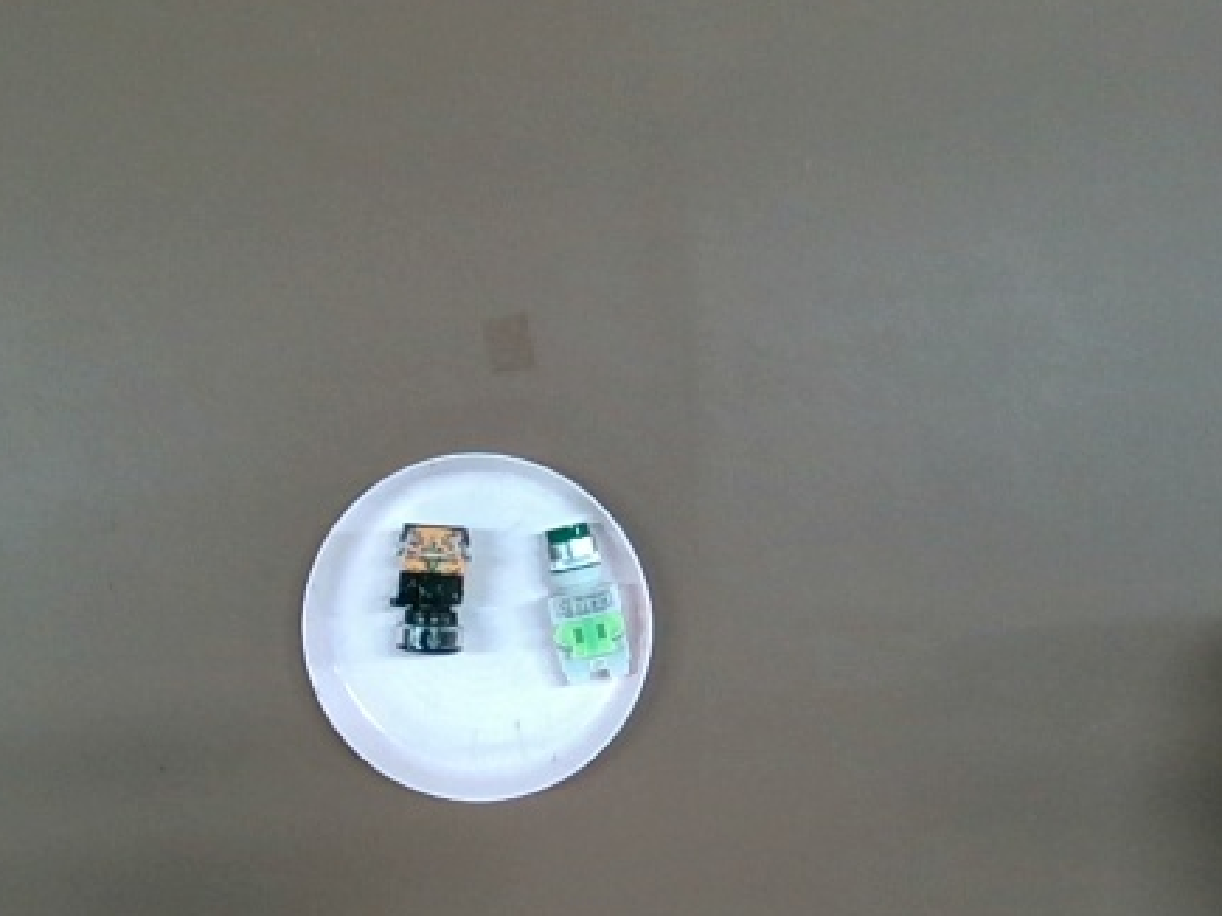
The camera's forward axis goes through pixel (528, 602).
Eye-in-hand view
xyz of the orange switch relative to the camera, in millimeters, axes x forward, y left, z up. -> (567, 51, 4)
